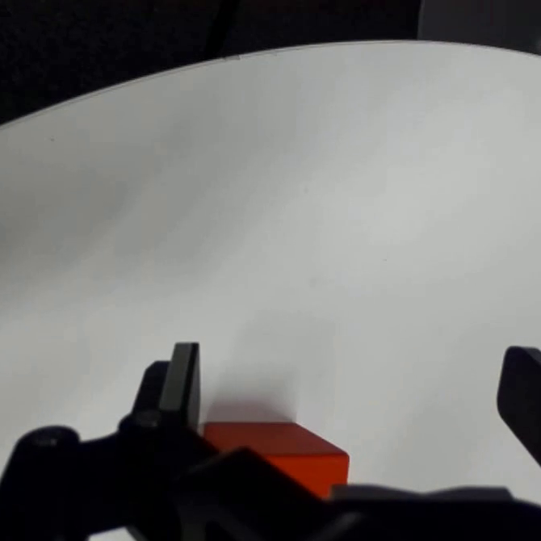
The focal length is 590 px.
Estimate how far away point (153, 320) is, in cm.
26.1
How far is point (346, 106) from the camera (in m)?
0.289
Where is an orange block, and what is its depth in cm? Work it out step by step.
Pixel: (293, 449)
Opposite edges: (226, 422), (347, 478)
Size in pixels = √((347 - 226)² + (478 - 422)²) = 133 px
Actual size ≈ 6.0 cm
Distance from the camera = focal length · actual size / size in pixels = 590 · 6.0 / 133 = 26.6 cm
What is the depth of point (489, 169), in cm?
32.6
